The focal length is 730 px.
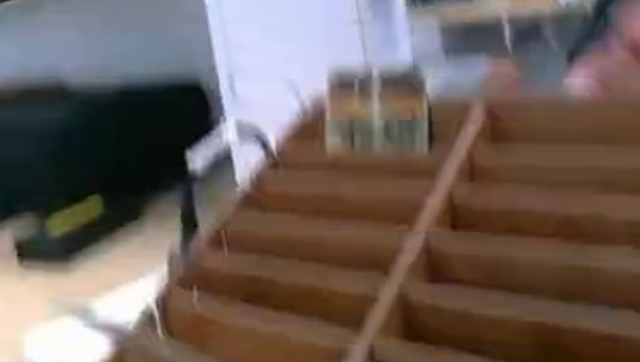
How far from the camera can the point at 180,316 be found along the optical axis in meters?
0.279

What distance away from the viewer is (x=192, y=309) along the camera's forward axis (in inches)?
10.87

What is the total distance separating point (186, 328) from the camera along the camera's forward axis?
0.912 ft

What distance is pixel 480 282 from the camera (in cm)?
25.2

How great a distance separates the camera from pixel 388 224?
293 mm
